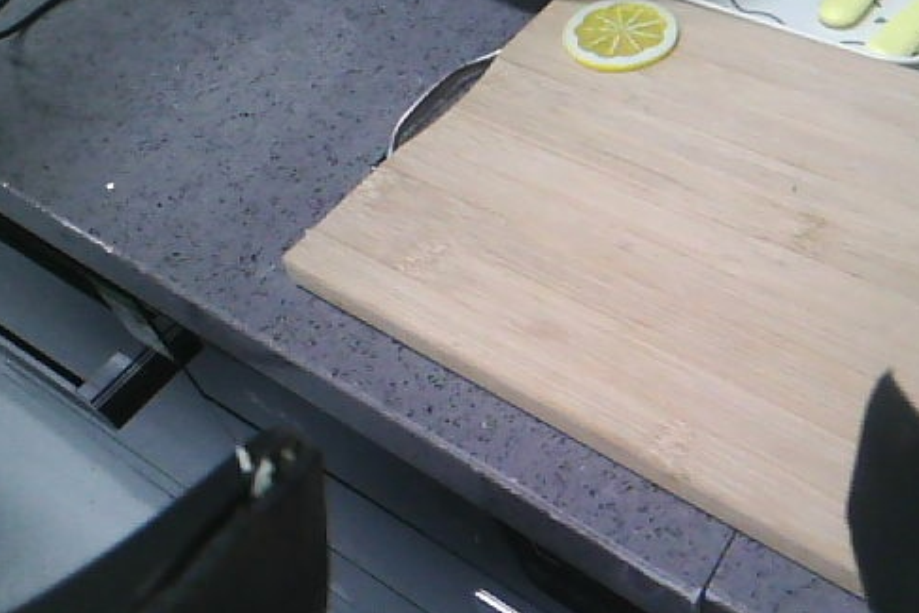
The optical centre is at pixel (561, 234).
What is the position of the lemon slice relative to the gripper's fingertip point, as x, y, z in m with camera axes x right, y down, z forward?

(0.024, -0.133, 0.355)

